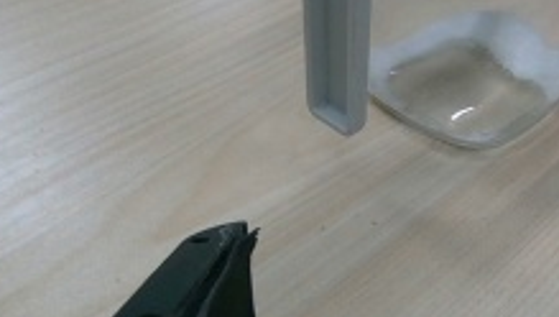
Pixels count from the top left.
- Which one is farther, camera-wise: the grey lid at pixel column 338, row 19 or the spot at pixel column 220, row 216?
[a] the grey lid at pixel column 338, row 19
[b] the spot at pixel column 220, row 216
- b
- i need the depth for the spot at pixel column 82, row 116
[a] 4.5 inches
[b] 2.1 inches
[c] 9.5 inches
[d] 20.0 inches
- c
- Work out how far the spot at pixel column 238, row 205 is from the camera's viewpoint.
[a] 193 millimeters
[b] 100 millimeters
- a
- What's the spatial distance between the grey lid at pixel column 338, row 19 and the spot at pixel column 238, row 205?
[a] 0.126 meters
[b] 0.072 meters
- b
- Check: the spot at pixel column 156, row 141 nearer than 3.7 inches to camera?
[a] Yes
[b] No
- b
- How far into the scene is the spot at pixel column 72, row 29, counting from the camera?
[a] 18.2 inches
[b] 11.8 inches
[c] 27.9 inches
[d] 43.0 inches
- b
